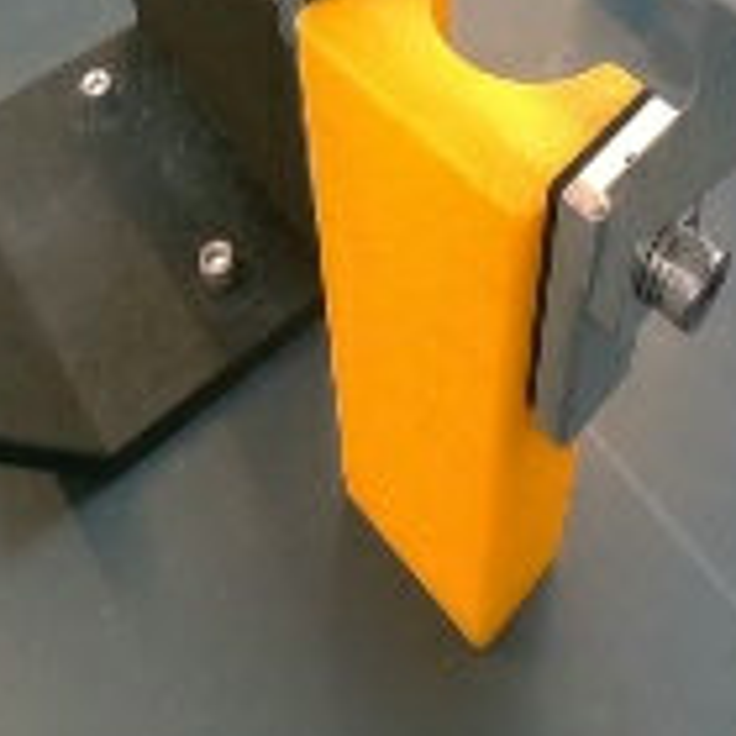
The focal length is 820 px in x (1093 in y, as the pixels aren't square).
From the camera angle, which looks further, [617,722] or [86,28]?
[86,28]

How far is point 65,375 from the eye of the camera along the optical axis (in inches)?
8.61

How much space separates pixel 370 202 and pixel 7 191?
6.42 inches

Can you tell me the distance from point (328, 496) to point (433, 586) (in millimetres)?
34

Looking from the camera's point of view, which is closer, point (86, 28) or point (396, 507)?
point (396, 507)

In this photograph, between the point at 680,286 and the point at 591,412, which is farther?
the point at 591,412

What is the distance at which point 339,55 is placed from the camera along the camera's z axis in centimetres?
12.7

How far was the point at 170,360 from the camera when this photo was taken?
0.725 feet

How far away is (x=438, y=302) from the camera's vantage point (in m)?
0.132

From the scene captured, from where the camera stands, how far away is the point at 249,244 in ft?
0.785

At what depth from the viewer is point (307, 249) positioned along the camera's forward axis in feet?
0.778

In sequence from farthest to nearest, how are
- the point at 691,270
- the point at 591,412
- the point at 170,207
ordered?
the point at 170,207 → the point at 591,412 → the point at 691,270

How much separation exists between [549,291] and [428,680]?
0.089 metres

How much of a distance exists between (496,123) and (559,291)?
20 millimetres

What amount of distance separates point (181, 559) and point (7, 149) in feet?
0.416

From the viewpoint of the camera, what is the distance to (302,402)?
22.0 cm

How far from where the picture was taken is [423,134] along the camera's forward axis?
118mm

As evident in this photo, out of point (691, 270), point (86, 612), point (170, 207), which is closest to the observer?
point (691, 270)

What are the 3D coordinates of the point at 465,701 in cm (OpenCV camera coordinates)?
(2.2, 5.6, 17.8)

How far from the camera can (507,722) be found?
175mm

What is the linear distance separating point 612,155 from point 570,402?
3.2 cm

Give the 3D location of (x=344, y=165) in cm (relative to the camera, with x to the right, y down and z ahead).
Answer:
(-0.4, -2.5, 13.7)

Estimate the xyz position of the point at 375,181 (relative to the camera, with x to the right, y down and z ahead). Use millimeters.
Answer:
(1, -22, 132)
